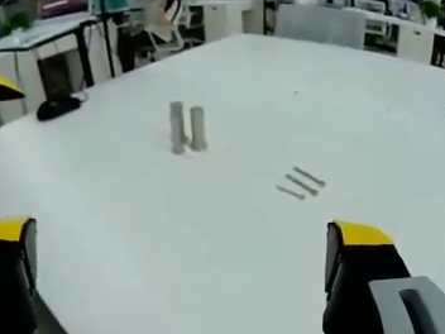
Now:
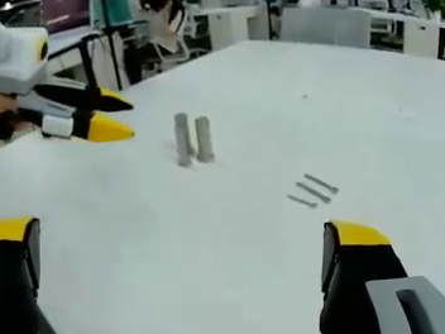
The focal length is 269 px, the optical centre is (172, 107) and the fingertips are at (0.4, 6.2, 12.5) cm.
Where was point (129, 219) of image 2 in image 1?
[123, 202]
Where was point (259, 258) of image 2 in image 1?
[249, 245]
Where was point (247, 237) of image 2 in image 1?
[237, 224]
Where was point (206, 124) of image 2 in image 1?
[201, 114]
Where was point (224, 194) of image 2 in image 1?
[216, 182]
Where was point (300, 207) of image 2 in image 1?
[288, 199]
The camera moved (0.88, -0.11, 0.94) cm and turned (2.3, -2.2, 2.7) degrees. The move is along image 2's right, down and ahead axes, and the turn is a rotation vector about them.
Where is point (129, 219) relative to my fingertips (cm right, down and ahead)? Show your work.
In image 1: (123, 202)
Lens distortion: small
Corrected for the turn = (123, 202) rotated by (-2.3, 2.2, -2.7) degrees = (138, 216)
Shift in x = 138 - 129 = 9 px, too small to triangulate
Estimated depth: about 29.7 cm
Right of the camera: about -5.1 cm
Down from the camera: about 13.3 cm
From the fingertips = (right, down, depth) - fingertips = (-5.1, 13.3, 29.7) - (0.4, 6.2, 12.5) = (-5.5, 7.1, 17.2) cm
Would the fingertips close on that exact spot? no
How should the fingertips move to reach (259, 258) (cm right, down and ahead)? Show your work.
In image 1: (249, 245)
Lens distortion: too large to triangulate
Estimated depth: about 21.6 cm
Right of the camera: about 8.2 cm
Down from the camera: about 14.3 cm
From the fingertips = (right, down, depth) - fingertips = (8.2, 14.3, 21.6) - (0.4, 6.2, 12.5) = (7.8, 8.1, 9.1) cm
Would the fingertips close on that exact spot? no
